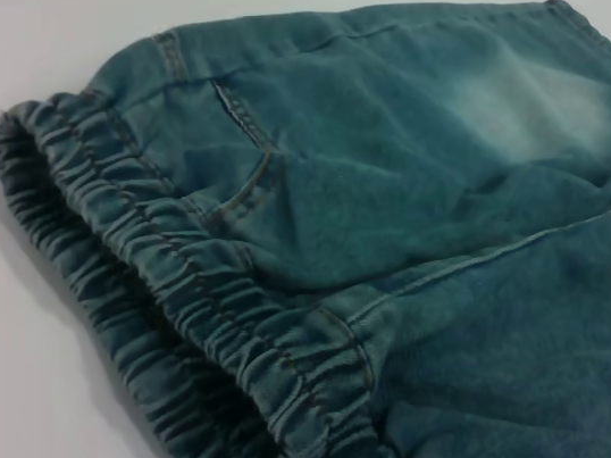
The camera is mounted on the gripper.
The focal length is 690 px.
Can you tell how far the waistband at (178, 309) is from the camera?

24.6cm

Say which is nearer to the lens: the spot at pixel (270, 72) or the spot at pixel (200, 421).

The spot at pixel (200, 421)

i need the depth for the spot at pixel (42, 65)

33.8cm

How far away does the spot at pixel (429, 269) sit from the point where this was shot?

29.8cm

